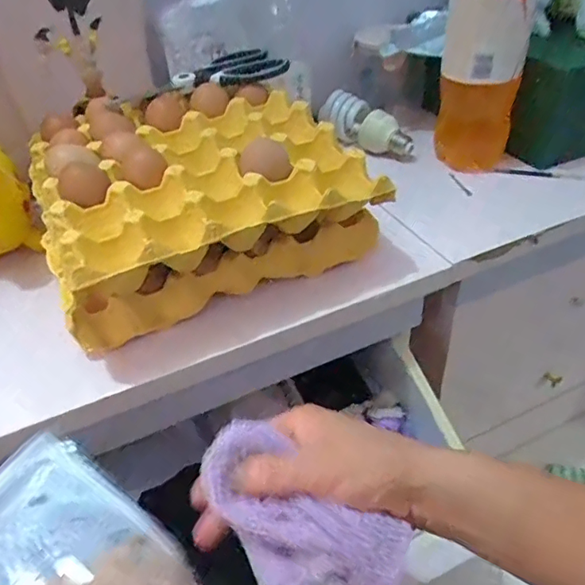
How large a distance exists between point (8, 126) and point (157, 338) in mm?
322

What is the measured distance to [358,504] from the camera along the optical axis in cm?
27.5

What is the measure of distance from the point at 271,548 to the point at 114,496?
3.68 inches

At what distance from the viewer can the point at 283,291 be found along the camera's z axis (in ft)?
1.610

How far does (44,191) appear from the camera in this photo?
0.452m

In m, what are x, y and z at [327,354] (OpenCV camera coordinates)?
(0.034, 0.062, 0.517)

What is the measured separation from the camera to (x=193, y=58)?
628 mm

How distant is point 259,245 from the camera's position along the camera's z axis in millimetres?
469

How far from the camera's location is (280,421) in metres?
0.309

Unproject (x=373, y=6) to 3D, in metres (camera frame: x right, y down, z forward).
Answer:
(0.101, -0.356, 0.648)

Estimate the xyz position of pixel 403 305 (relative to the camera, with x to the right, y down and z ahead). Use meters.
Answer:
(0.109, 0.013, 0.512)

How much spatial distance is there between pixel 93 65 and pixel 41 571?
507 mm

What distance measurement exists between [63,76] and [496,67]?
472 millimetres

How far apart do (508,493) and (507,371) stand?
0.763 metres

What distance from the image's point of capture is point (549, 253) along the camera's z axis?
57.2cm

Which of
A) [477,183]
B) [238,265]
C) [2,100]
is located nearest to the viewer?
[238,265]

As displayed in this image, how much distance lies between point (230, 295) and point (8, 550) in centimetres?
25.8

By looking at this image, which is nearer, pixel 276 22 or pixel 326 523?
pixel 326 523

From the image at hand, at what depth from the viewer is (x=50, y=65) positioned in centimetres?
55.4

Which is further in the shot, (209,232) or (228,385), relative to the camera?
(228,385)

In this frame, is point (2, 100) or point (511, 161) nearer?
point (2, 100)

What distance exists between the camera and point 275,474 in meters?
0.276

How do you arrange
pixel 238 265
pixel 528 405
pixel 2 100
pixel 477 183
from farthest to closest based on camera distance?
pixel 528 405, pixel 477 183, pixel 2 100, pixel 238 265
